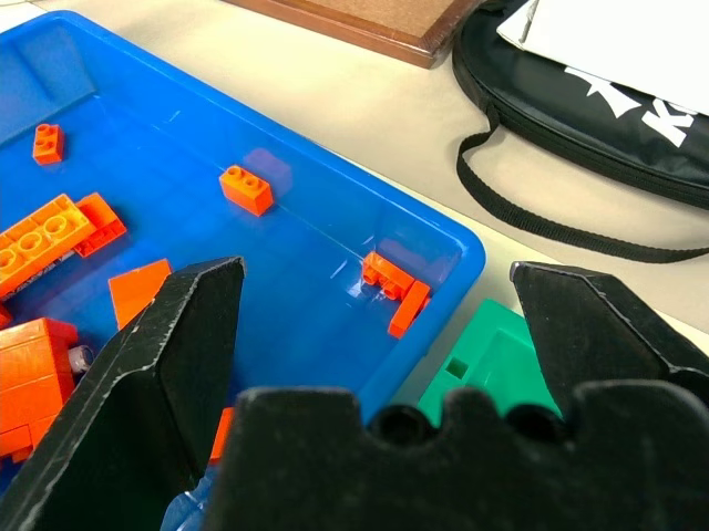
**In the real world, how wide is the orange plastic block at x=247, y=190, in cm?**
That'd be about 2.0 centimetres.

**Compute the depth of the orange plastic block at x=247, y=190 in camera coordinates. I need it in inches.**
Somewhere near 10.0 inches.

